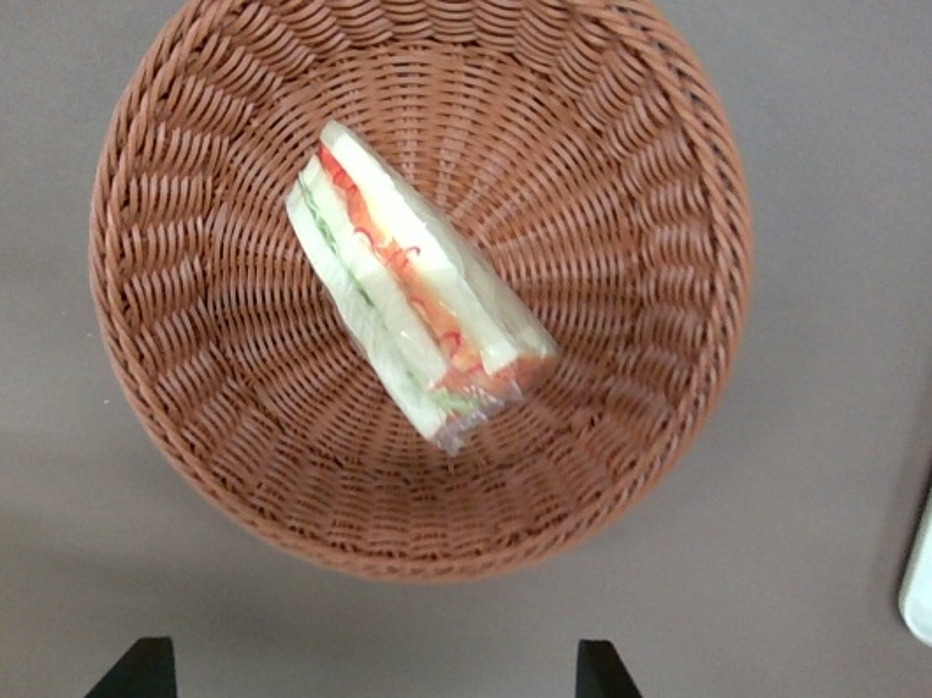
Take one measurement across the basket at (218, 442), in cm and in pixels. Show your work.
Physical span ≈ 29.0 cm
Edge pixels: (92, 290), (748, 290)
Span in pixels = 748 − 92 = 656 px
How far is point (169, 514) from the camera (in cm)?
40.9
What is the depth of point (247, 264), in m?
0.34
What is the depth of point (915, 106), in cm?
31.7
